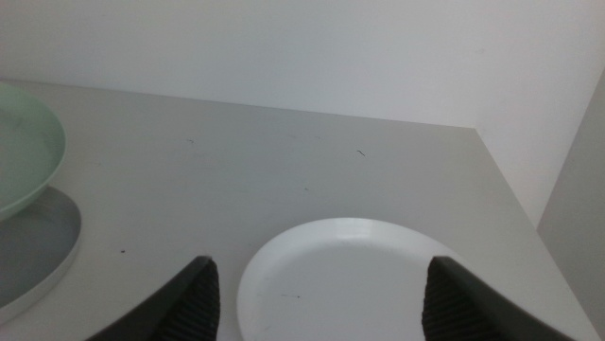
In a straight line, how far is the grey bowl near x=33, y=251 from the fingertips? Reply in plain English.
Right now, the grey bowl near x=33, y=251 is 0.326 metres from the gripper tips.
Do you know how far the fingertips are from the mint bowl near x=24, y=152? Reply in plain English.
The mint bowl near x=24, y=152 lies roughly 0.414 metres from the fingertips.
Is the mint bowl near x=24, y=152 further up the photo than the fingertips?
Yes.
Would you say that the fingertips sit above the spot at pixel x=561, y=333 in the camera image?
Yes.
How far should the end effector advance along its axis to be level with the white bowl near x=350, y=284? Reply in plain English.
The forward distance from the fingertips along the gripper's pointing direction to the white bowl near x=350, y=284 is 0.193 metres.
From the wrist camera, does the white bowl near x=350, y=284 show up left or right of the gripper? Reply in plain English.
To grasp the white bowl near x=350, y=284, the jaws have to slide right.
